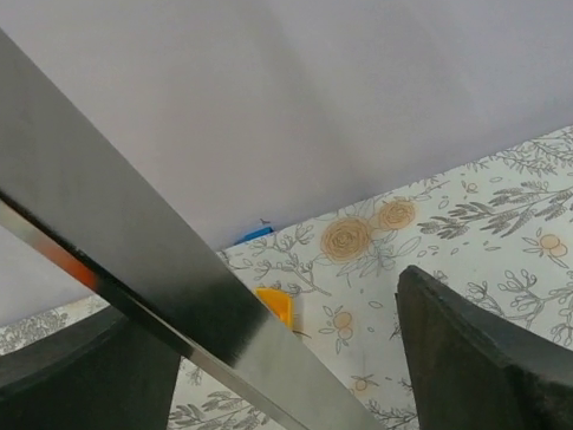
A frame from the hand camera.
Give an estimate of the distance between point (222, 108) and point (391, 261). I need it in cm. 15.3 centimeters
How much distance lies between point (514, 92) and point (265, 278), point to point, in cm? 22.0 centimeters
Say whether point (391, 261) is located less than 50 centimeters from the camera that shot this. yep
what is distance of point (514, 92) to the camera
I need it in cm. 34.4 centimeters
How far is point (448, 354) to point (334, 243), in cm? 27.9 centimeters
